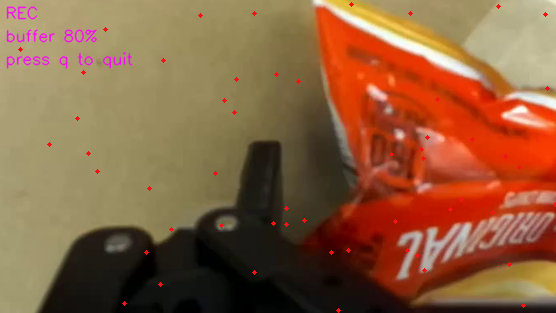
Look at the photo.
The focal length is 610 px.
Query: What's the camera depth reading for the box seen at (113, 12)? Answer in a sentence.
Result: Judging by eye, the box seen at (113, 12) is 15.2 centimetres from the camera.
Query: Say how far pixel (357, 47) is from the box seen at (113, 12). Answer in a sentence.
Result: Measured in 3D, the distance from pixel (357, 47) to the box seen at (113, 12) is 6.4 centimetres.
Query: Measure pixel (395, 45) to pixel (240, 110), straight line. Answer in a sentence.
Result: Pixel (395, 45) and pixel (240, 110) are 5.2 centimetres apart.
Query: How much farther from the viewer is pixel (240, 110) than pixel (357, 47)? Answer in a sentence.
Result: The extra depth of pixel (240, 110) over pixel (357, 47) is 3.8 centimetres.
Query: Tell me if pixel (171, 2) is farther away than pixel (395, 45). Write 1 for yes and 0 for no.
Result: 1
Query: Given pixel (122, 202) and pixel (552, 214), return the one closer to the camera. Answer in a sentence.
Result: Of pixel (122, 202) and pixel (552, 214), the one in front from the camera's view is pixel (552, 214).
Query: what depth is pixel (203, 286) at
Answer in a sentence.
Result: Pixel (203, 286) is at a depth of 11.6 centimetres.
